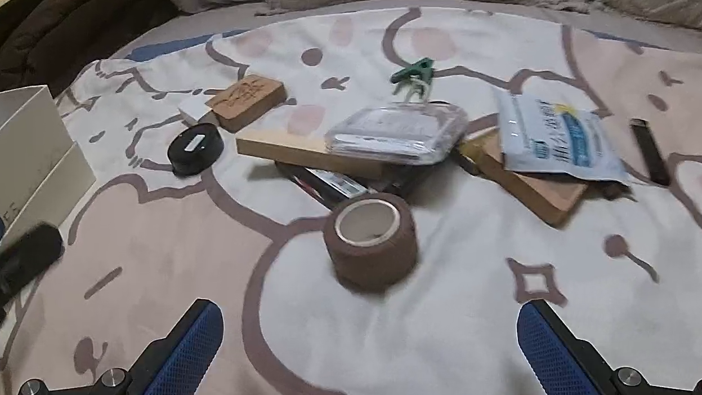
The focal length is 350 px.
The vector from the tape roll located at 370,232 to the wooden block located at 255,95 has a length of 207 mm.
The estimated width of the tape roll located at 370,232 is 39 mm.
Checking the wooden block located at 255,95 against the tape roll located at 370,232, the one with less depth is the tape roll.
